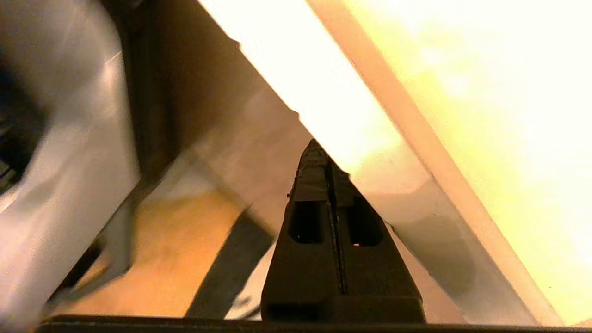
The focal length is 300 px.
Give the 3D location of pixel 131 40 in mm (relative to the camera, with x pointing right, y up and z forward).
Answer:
(-145, 110, 256)

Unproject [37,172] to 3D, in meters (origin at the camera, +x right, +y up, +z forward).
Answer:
(-0.255, -0.005, 0.288)

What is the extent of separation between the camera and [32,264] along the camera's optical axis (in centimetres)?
33.9

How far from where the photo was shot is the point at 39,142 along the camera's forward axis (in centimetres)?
27.6

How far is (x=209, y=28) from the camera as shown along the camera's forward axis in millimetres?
465

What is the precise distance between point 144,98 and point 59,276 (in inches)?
10.02

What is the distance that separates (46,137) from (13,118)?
0.029 m

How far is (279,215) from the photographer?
0.592m

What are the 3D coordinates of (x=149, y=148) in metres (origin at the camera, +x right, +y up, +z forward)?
(-0.157, 0.021, 0.313)

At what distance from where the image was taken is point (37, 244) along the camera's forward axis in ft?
1.074

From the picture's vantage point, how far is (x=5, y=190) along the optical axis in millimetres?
291

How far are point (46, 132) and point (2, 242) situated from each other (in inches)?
5.76

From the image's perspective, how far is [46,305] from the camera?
379 millimetres

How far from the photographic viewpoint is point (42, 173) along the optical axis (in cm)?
28.9

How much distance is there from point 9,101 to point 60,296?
26.3 cm

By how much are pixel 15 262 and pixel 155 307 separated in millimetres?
406

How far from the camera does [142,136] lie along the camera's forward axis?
0.298 metres
